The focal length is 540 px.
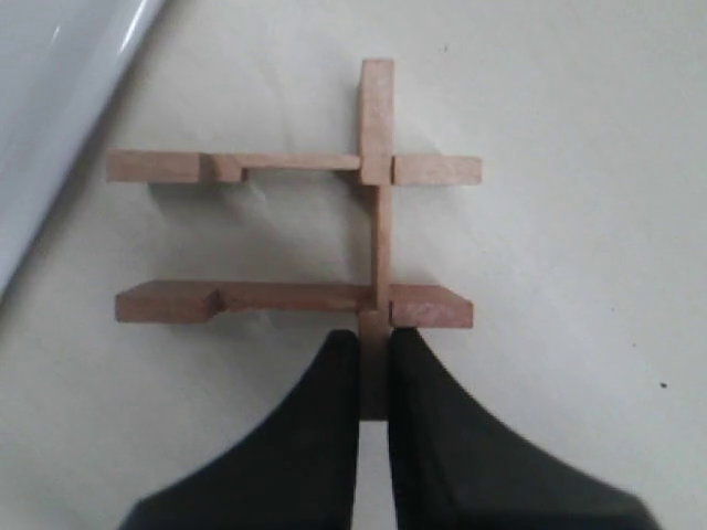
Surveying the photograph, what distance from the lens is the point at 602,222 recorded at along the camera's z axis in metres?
0.146

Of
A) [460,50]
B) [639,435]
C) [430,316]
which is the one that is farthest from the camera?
[639,435]

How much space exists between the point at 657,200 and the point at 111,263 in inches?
5.59

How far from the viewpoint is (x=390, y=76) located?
11.1cm

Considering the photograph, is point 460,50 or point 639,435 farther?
point 639,435

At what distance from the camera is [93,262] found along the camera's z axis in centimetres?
13.2

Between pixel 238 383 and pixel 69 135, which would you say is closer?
pixel 69 135

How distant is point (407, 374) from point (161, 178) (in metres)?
0.059

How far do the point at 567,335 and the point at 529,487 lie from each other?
0.326 feet

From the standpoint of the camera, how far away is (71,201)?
0.424 ft

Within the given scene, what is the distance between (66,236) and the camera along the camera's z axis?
13.0 centimetres

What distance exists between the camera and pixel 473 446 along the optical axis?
0.231ft

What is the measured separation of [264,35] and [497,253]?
0.262 ft

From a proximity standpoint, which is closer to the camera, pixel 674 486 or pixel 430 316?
pixel 430 316

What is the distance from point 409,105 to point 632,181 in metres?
0.064

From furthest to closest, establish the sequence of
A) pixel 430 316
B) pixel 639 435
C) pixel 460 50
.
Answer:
pixel 639 435 → pixel 460 50 → pixel 430 316

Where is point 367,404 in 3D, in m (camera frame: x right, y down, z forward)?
(0.003, 0.033, 0.112)

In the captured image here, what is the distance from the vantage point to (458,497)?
56 millimetres

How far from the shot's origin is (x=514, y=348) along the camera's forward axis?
148mm

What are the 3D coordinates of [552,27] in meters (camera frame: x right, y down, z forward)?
(0.050, -0.054, 0.138)

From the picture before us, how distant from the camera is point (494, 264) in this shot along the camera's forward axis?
0.144m

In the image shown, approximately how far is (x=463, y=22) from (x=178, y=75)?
0.070 metres

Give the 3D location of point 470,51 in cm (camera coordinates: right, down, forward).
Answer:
(2.9, -4.8, 13.6)
